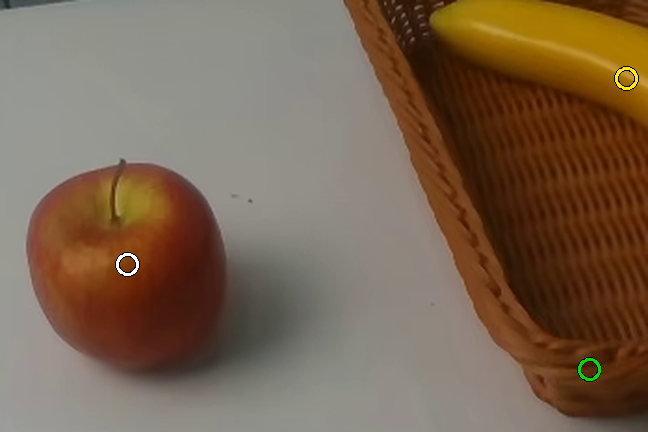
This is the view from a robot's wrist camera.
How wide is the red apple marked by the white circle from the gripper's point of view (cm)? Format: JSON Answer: {"result_cm": 7.4}
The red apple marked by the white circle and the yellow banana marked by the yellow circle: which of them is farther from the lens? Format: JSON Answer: {"result": "yellow banana"}
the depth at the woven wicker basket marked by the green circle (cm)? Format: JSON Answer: {"result_cm": 38.0}
